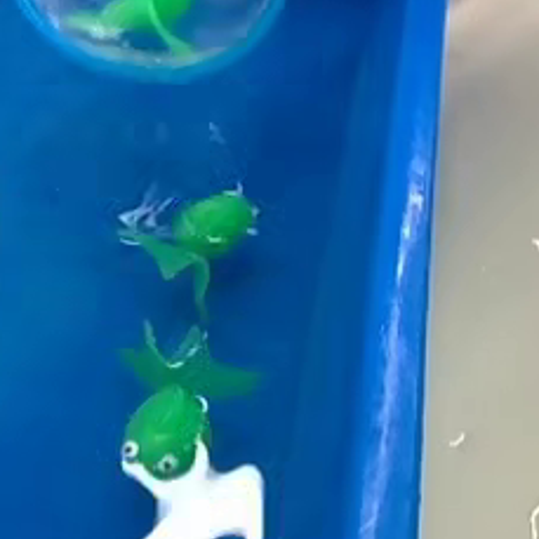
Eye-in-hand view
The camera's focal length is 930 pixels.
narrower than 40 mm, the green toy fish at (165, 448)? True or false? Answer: true
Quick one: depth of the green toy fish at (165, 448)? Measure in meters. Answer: approximately 0.195 m
